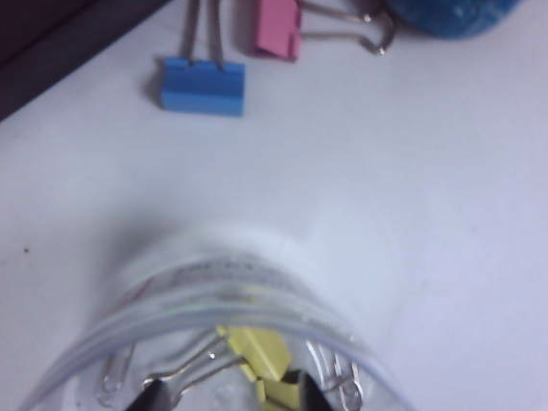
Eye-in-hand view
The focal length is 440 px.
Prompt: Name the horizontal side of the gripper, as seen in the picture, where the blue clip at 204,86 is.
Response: Left

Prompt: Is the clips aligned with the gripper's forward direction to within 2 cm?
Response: No

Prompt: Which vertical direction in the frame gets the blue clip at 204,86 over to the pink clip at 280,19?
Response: Up

